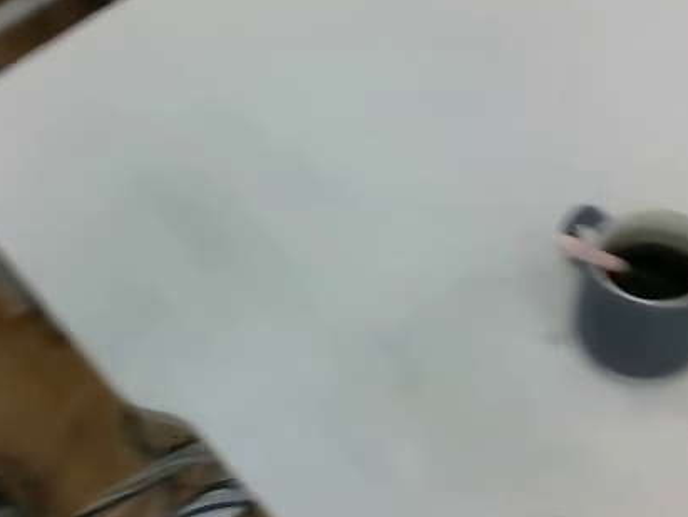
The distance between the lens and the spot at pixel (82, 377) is 174.3 centimetres.
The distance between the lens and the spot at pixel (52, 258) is 78.5 centimetres.
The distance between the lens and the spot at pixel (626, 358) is 66.3 centimetres.
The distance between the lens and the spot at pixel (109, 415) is 169.2 centimetres.
